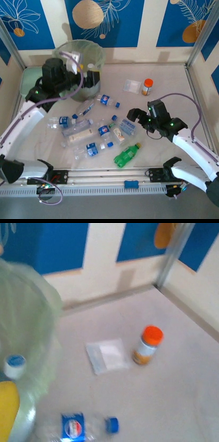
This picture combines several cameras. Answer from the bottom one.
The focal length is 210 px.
**Question:** Is the gripper currently to the right of the bin @ (52,301), so that it must move left? Return JSON.
**Answer:** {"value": true}

**Question:** what is distance of the bin @ (52,301) to the camera
(Unit: metres) Return JSON.
**Answer:** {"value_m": 0.262}

